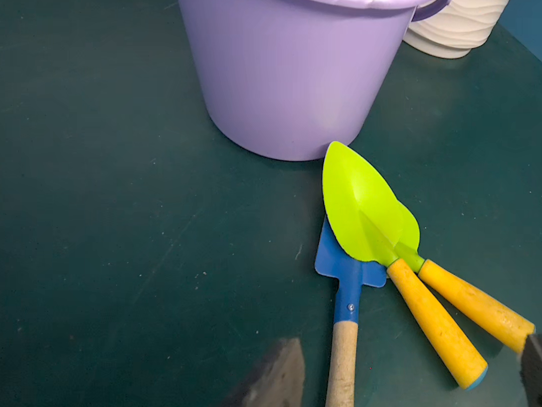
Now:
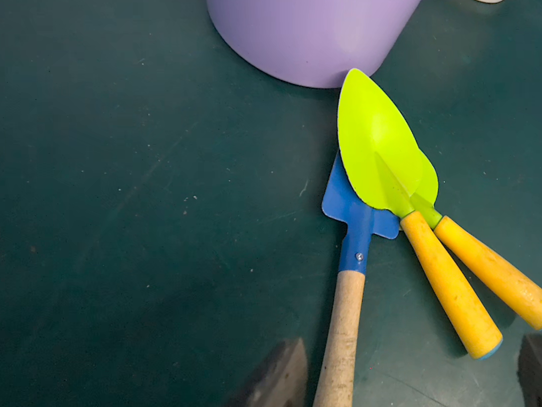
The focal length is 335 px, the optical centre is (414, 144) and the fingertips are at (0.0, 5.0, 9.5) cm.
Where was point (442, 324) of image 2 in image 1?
[433, 360]
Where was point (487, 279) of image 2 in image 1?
[470, 313]
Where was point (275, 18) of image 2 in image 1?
[263, 112]
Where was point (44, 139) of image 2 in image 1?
[76, 240]
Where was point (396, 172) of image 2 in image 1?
[380, 225]
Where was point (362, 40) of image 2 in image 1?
[338, 117]
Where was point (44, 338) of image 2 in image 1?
out of view
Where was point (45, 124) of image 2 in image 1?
[76, 227]
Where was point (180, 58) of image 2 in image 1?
[185, 153]
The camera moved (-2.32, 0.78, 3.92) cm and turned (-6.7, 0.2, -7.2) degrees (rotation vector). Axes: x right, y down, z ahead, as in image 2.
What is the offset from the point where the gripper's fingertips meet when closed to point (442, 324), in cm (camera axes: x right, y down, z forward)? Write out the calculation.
In image 1: (433, 360)
Lens distortion: small
Without the rotation = (433, 360) rotated by (6.7, -0.2, 7.2) degrees = (408, 309)
Disparity in x = 408 - 442 = -34 px
Pixels from centre = 408 - 414 = -6 px
Depth = (focal length · move right - pixels from centre · move ahead) / disparity = (335 · (-2.32) - (-6) · 3.92) / (-34) = (-777.2 - (-23.52)) / (-34) = -753.68 / (-34) = 22.2 cm
Right of the camera ≈ 1.9 cm
Down from the camera ≈ 11.1 cm
Offset = (right, down, depth) - fingertips = (1.9, 11.1, 22.2) - (0.0, 5.0, 9.5) = (1.9, 6.1, 12.7) cm
Between the fingers? no
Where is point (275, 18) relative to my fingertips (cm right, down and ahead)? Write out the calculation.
In image 1: (263, 112)
Lens distortion: small, but non-square pixels can throw off triangulation
Depth by eye ≈ 21.3 cm
Right of the camera ≈ -8.8 cm
Down from the camera ≈ -7.5 cm
Offset = (right, down, depth) - fingertips = (-8.8, -7.5, 21.3) - (0.0, 5.0, 9.5) = (-8.8, -12.5, 11.8) cm
Between the fingers? no
